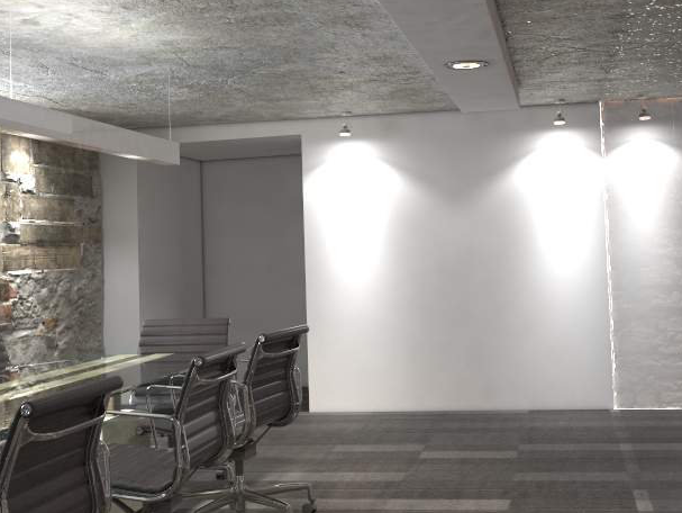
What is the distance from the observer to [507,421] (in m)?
6.61

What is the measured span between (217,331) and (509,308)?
8.50 ft

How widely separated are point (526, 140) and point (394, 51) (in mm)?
2321

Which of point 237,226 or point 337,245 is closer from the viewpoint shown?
point 337,245

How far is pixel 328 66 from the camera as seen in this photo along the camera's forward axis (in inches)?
210

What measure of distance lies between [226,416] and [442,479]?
1.70 m

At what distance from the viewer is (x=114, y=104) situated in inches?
253

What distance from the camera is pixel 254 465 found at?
562 centimetres

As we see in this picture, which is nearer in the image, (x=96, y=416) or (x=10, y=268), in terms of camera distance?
(x=96, y=416)

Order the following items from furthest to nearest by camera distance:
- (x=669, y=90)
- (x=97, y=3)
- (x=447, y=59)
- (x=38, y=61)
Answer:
(x=38, y=61)
(x=447, y=59)
(x=97, y=3)
(x=669, y=90)

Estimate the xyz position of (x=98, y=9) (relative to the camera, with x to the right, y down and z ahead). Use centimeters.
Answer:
(-97, -98, 399)

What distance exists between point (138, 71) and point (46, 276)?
2106 mm

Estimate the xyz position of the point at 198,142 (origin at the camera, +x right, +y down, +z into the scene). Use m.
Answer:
(-1.08, -0.87, 7.58)

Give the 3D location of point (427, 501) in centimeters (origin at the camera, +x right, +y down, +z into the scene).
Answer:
(40, 112, 463)

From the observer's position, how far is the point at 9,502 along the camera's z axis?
2.43 metres

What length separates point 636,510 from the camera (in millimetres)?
4290

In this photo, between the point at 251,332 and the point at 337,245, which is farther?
the point at 251,332

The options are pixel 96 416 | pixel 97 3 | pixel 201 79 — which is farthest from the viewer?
pixel 201 79

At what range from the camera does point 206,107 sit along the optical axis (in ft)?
21.9

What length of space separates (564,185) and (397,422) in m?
2.02

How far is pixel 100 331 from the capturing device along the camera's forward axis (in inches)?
301

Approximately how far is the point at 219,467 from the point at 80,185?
124 inches

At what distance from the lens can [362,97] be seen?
6.41 meters
